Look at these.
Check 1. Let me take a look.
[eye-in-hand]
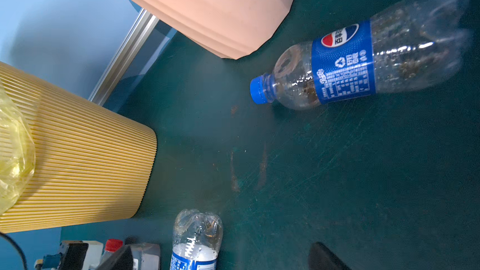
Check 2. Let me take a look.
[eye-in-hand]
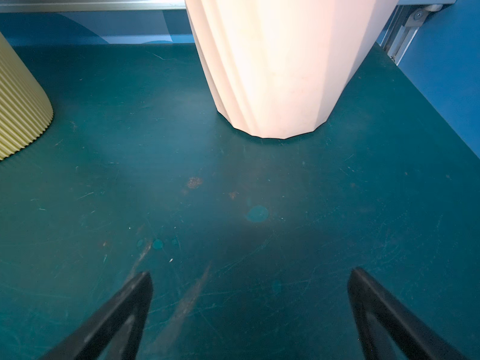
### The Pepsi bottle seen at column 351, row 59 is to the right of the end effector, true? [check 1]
Yes.

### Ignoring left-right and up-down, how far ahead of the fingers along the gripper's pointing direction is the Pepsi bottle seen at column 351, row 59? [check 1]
9.6 centimeters.

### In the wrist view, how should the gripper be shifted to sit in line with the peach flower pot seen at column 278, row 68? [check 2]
2.8 centimeters right / 8.0 centimeters up.

